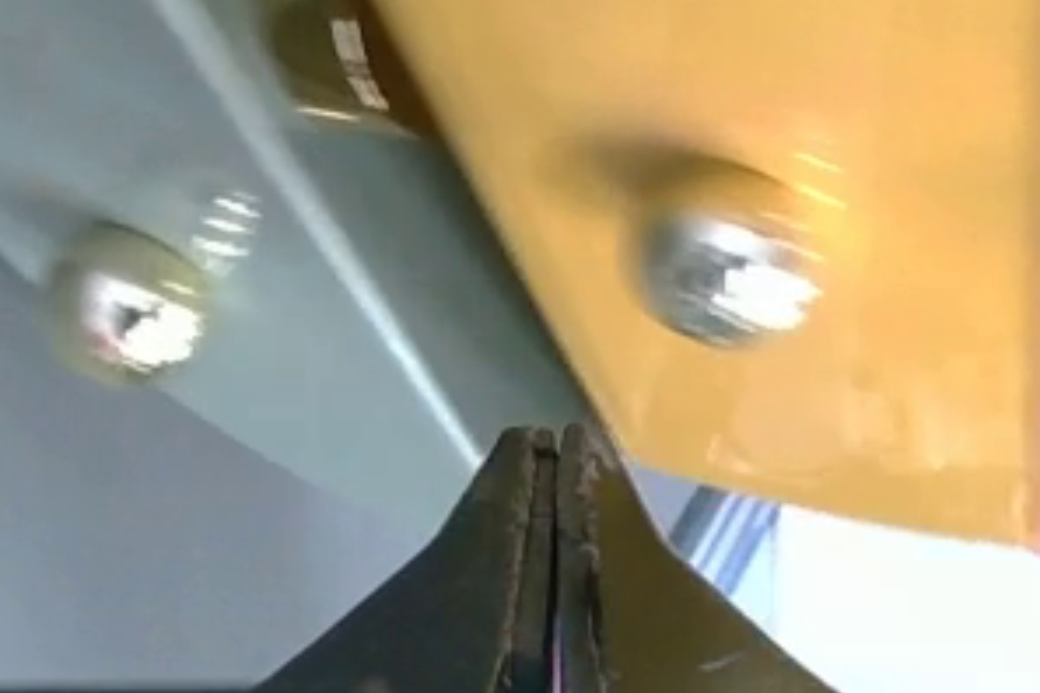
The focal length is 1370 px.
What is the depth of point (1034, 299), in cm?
16.2
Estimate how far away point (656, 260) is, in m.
0.164
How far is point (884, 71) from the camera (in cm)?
13.7
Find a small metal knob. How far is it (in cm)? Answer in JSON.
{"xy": [127, 299], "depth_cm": 18.1}
